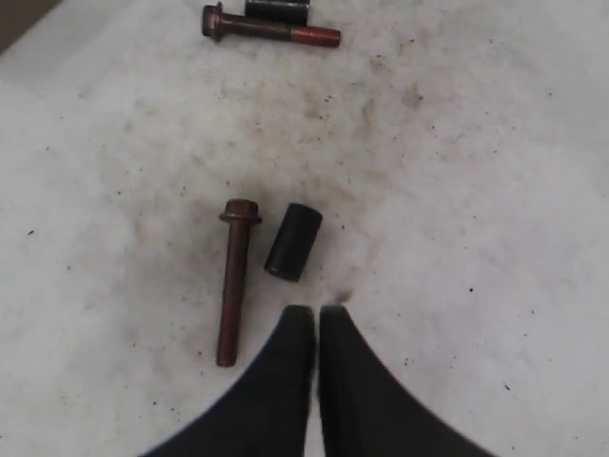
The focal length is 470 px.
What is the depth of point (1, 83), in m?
0.239
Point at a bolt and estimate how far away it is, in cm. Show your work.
Position in the image: (240, 213)
Edges: (237, 351), (241, 199)
Size in pixels = √((241 - 237)² + (351 - 199)²) = 152 px
Real size ≈ 6.9 cm
Distance from the camera = focal length × real size / size in pixels = 470 × 6.9 / 152 = 21.3 cm
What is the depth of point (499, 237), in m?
0.241
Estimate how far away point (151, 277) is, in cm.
22.1
